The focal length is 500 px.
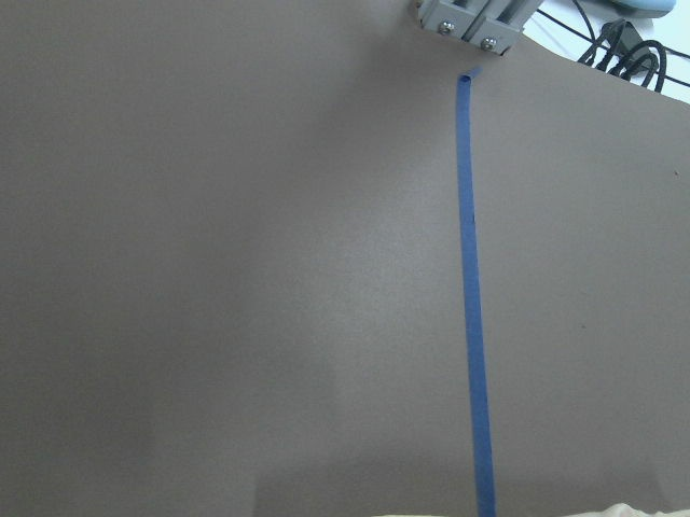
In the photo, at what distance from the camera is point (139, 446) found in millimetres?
193

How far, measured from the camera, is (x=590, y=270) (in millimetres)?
308

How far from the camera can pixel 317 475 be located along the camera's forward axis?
0.693 ft

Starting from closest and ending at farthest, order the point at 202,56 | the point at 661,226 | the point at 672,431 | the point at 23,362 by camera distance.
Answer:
1. the point at 23,362
2. the point at 202,56
3. the point at 672,431
4. the point at 661,226

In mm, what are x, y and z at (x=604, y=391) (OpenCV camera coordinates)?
(144, 73, 279)

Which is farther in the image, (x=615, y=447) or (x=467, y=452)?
(x=615, y=447)

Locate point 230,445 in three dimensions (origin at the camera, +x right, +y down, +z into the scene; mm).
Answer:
(-47, 75, 204)

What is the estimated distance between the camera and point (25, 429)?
182mm

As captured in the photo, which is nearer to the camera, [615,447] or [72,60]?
[72,60]

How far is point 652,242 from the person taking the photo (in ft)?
1.106

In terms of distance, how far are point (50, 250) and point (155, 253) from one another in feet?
0.134

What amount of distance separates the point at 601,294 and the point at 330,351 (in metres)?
0.179

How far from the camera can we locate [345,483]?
0.214 m

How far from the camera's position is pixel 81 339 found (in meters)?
0.198

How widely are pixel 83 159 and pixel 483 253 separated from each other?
0.208 metres

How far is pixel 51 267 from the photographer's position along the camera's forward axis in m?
0.204

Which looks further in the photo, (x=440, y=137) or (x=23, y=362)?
(x=440, y=137)

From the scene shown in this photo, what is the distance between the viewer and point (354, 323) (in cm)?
24.1

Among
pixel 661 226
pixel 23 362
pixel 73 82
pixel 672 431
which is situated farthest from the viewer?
pixel 661 226

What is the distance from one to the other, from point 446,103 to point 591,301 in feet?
0.489

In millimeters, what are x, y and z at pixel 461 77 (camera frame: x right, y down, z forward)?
(76, -121, 329)

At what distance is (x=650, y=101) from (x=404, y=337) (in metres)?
0.307

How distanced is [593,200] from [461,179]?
0.101 meters
